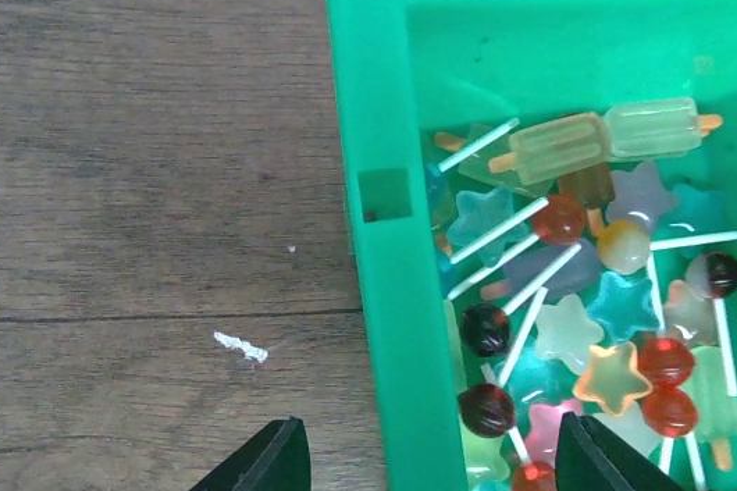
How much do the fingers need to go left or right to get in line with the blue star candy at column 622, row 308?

I'd say 5.3 cm right.

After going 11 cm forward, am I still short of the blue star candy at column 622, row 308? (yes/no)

no

